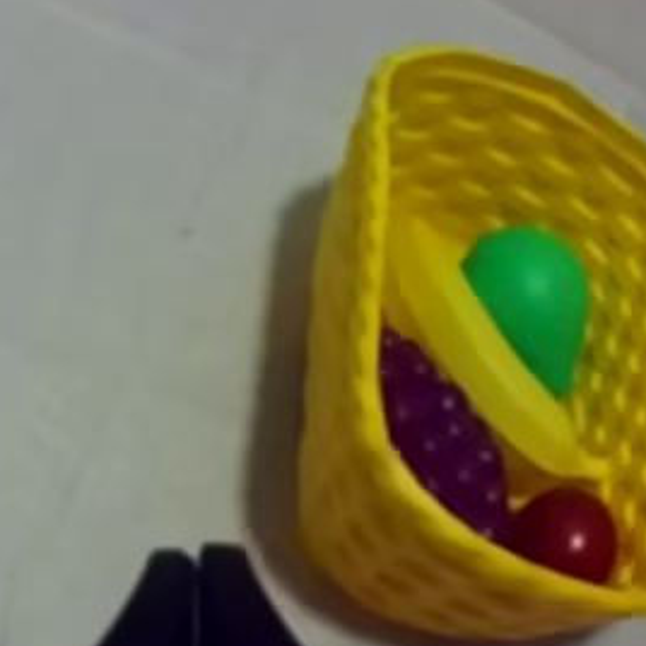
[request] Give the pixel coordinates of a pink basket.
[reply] No pink basket in this image
[request] Measure the green pear for me, longest side. Answer in centimeters. Leave out the unit.
[reply] 6.6
